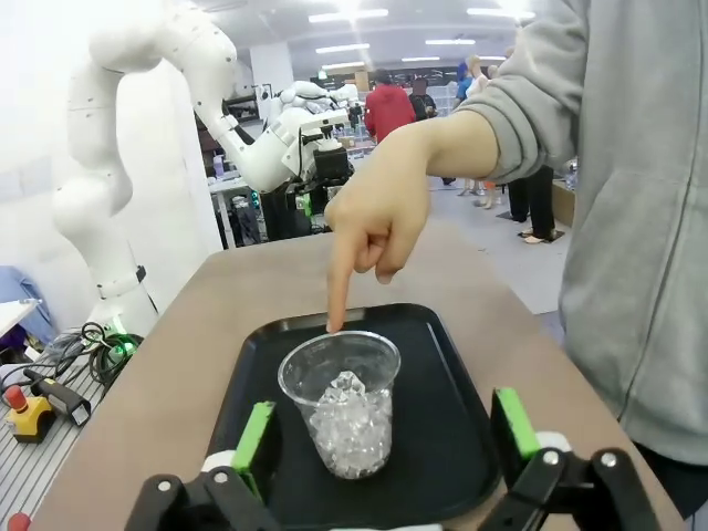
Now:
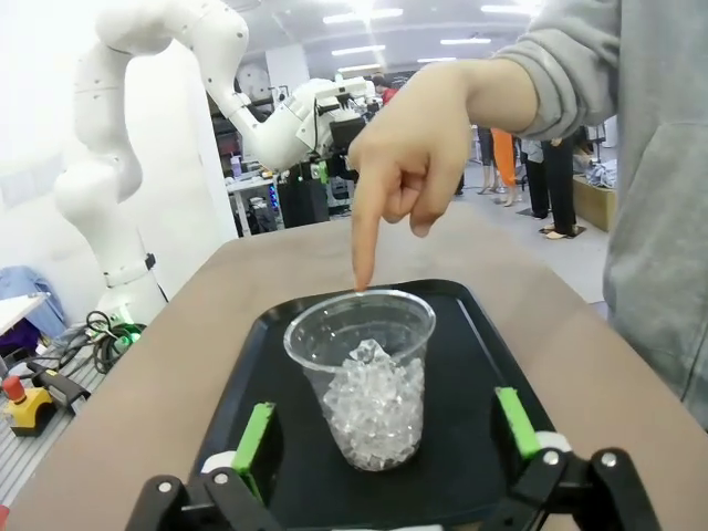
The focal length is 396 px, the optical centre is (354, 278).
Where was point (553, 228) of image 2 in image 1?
[532, 232]
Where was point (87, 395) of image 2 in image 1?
[87, 404]
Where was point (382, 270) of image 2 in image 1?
[360, 290]
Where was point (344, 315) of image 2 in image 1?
[325, 351]
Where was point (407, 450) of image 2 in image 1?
[378, 463]
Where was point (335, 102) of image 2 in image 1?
[319, 132]
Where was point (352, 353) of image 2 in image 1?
[333, 382]
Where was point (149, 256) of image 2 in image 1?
[140, 268]
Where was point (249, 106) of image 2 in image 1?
[236, 128]
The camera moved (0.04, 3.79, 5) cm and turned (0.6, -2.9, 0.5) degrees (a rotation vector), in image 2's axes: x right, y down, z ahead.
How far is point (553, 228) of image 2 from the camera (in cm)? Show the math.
Match in image 1: (532, 232)
Lens distortion: too large to triangulate
Depth by eye ≈ 310.8 cm
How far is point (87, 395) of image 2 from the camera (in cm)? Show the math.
Match in image 1: (87, 404)
Lens distortion: too large to triangulate
Depth by eye ≈ 54.9 cm
